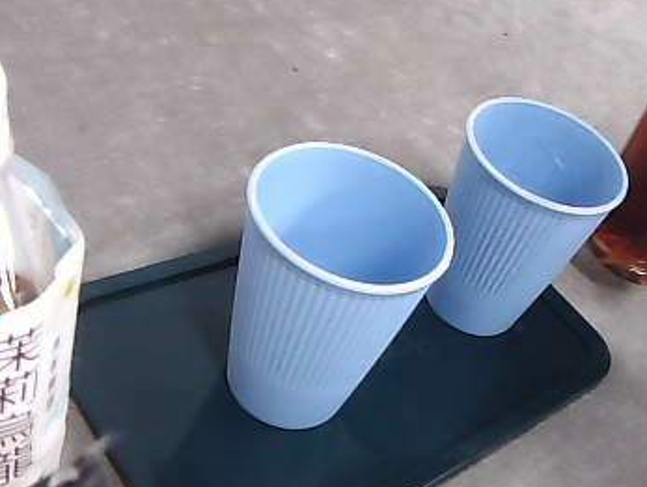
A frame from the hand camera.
The distance from the camera to the spot at pixel <151, 247> is 44.4 centimetres.
The camera is separated from the spot at pixel <105, 45> by 55.7 centimetres.
The distance from the camera to the spot at pixel <440, 243> is 34.0 centimetres.
